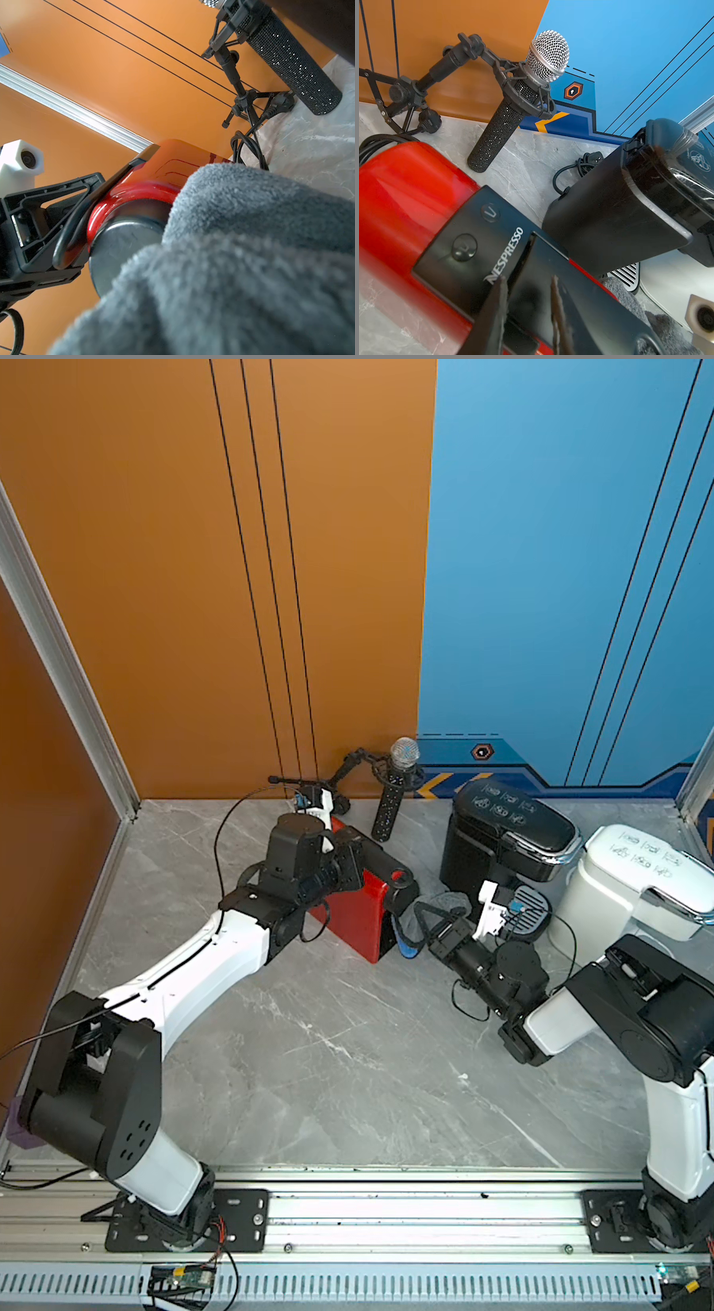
shallower of the spot at (x=126, y=124) and the spot at (x=321, y=162)	The spot at (x=321, y=162).
camera-to-spot at (x=287, y=115) distance	38.3 cm.
direct distance the spot at (x=95, y=212)–the spot at (x=287, y=115)	38.8 cm.
point-to-point distance the spot at (x=55, y=86)–the spot at (x=149, y=126)	34.1 cm.
Euclidean distance the spot at (x=342, y=150) to the spot at (x=126, y=124)	64.5 cm.
the spot at (x=55, y=86) observed depth	70.9 cm.
